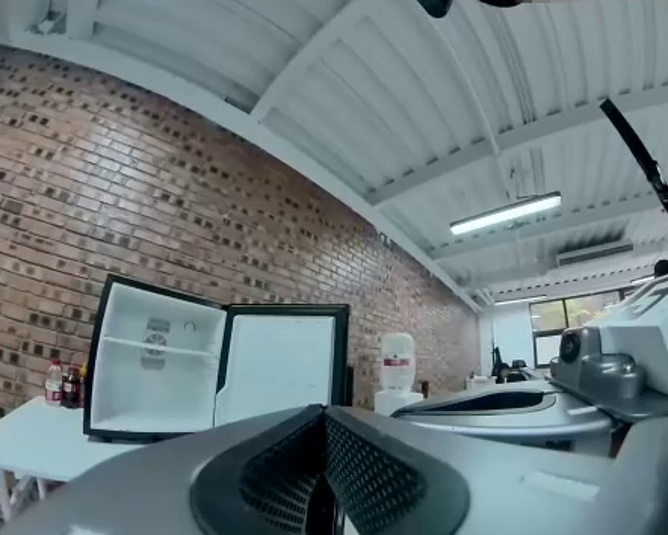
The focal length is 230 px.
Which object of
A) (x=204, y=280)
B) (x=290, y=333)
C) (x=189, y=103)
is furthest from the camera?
(x=189, y=103)

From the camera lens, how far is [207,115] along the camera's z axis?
1.255 metres

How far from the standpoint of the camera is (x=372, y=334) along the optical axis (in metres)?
1.933

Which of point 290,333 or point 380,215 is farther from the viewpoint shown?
point 380,215

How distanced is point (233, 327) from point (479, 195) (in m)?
2.853

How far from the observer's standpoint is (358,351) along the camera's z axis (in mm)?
1752

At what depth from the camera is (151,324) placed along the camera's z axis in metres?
0.665

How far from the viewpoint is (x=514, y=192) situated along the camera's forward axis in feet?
7.331

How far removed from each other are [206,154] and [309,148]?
1.085 meters

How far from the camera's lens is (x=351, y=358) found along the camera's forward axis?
1.665 m

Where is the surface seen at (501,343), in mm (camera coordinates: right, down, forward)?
(3937, 1657, 4513)

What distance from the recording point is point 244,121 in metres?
1.466

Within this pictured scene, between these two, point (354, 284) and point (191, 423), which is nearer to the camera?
point (191, 423)

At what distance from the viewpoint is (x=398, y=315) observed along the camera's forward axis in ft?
7.709

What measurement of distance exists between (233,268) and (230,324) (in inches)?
22.34

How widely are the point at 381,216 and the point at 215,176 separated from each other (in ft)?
5.993

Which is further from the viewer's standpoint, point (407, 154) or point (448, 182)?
point (448, 182)

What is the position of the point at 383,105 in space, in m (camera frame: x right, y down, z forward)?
(0.392, -1.278, 1.621)

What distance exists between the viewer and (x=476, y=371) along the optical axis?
486.9cm

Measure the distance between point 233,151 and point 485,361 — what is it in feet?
20.243

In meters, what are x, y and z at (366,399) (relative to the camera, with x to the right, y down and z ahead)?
(0.284, 1.085, 1.680)

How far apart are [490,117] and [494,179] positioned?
0.811 m

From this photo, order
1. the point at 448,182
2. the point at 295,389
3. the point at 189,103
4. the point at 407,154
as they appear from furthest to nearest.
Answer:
the point at 448,182
the point at 407,154
the point at 189,103
the point at 295,389
